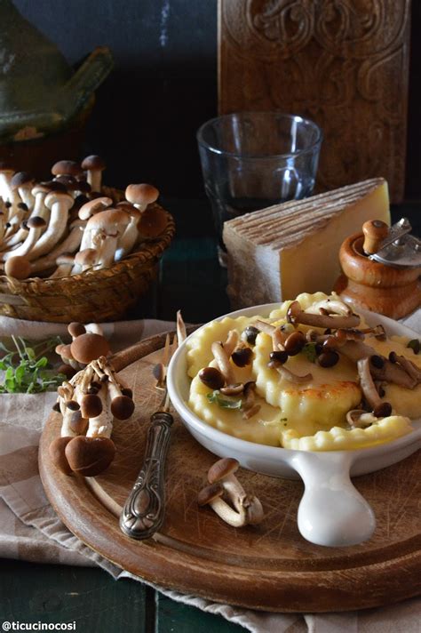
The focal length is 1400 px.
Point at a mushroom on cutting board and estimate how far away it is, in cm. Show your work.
Position in the image: (234, 492)
Endpoints: (210, 467), (250, 524)
Span in pixels = √((250 - 210)² + (524 - 467)²) = 70 px
True span ≈ 4.1 cm
Depth = focal length · true span / span in pixels = 1400 · 4.1 / 70 = 82.0 cm
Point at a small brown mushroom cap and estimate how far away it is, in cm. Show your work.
Position in the image: (90, 454)
Endpoints: (67, 457), (115, 452)
Span in pixels = √((115 - 67)² + (457 - 452)²) = 48 px
True span ≈ 2.9 cm
Depth = focal length · true span / span in pixels = 1400 · 2.9 / 48 = 84.6 cm
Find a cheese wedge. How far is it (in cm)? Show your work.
Position in the image: (297, 242)
Endpoints: (228, 283), (386, 190)
Span in pixels = √((386 - 228)² + (283 - 190)²) = 183 px
True span ≈ 14.2 cm
Depth = focal length · true span / span in pixels = 1400 · 14.2 / 183 = 108.6 cm
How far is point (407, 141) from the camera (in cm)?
128.9
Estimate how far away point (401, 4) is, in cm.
120.2
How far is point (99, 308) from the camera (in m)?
1.062
